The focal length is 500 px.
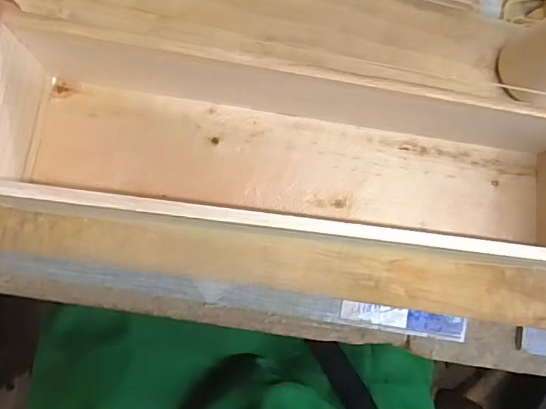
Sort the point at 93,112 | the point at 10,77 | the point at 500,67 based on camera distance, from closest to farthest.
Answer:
the point at 10,77
the point at 93,112
the point at 500,67

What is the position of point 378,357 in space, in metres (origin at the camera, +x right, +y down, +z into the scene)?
(0.101, 0.145, 0.476)

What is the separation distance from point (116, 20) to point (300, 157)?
0.170 metres

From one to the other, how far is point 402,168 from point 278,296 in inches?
5.32

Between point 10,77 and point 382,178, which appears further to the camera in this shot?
point 382,178

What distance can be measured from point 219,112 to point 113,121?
73mm

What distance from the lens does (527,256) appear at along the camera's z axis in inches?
13.69

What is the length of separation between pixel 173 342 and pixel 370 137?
249mm

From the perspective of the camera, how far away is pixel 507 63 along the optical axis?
38.8 centimetres

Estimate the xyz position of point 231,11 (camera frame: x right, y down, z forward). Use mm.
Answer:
(-32, -153, 389)

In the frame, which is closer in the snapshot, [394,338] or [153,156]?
[153,156]

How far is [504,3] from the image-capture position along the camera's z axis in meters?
0.426

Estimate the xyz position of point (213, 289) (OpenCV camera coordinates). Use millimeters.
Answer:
(-42, 61, 374)

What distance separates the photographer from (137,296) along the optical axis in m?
0.373

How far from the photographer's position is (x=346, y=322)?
38.2 cm

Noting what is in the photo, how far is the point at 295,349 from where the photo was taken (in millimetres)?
491

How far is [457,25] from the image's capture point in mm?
411

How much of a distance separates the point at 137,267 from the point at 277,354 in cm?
18.8

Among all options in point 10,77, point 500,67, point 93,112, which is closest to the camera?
point 10,77

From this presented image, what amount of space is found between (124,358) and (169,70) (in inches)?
9.29

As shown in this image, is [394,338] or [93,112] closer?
[93,112]

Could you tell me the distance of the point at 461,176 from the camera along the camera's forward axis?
38.1 cm

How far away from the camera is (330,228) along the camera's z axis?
0.371 metres
